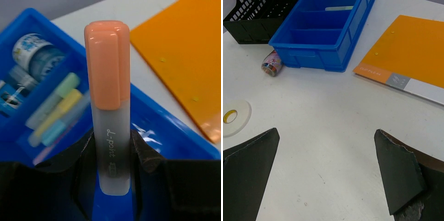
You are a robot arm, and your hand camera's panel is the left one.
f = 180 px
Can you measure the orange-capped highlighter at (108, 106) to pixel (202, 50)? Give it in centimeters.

27.8 centimeters.

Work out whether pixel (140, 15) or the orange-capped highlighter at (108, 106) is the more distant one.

Pixel (140, 15).

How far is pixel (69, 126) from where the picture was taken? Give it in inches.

11.6 inches.

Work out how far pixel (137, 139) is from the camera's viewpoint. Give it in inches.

4.5 inches.

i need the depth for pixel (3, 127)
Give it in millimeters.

272 millimeters.

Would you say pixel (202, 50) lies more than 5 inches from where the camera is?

Yes.

